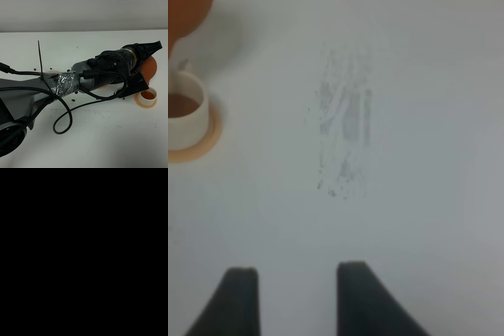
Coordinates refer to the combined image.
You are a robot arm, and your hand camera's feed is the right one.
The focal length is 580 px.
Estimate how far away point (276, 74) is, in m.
0.523
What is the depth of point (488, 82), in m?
0.540
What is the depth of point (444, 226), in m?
0.433
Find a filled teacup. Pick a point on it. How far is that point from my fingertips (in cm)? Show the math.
Where the fingertips would meet: at (285, 289), depth ≈ 12.0 cm
Filled teacup: at (168, 109), depth ≈ 45.4 cm
Ahead = object depth - fingertip depth = 45.4 - 12.0 = 33.4 cm
Right of the fingertips ≈ -8.5 cm
Down from the fingertips ≈ -5.8 cm
Total distance = √(ahead² + right² + down²) = √(33.4² + (-8.5)² + (-5.8)²) = 34.9 cm
